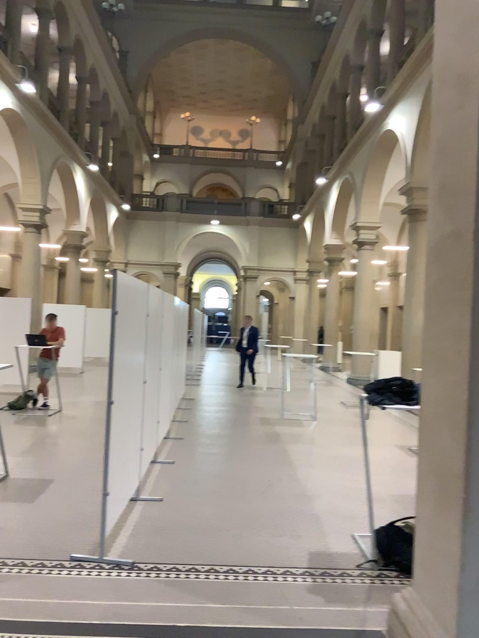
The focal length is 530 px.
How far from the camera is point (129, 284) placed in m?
3.92

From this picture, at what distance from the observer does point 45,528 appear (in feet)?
13.0

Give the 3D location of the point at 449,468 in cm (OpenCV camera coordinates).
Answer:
(94, 70, 237)

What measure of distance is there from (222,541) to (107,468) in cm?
101

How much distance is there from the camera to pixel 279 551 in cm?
372

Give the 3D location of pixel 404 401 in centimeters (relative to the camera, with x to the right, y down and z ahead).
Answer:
(111, 60, 358)

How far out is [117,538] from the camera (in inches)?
151

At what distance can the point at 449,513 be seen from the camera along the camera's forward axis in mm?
2350

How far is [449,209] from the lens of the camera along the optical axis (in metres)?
2.51

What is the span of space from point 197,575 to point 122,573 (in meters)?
0.47

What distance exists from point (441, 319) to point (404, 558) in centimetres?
188

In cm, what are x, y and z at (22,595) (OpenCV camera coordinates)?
(-123, 161, 302)

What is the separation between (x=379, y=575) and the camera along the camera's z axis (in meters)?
3.39

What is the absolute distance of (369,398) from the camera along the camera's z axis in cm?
364

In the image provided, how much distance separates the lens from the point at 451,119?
254 cm

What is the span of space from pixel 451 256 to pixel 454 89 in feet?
2.68

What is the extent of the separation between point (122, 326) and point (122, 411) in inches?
26.6
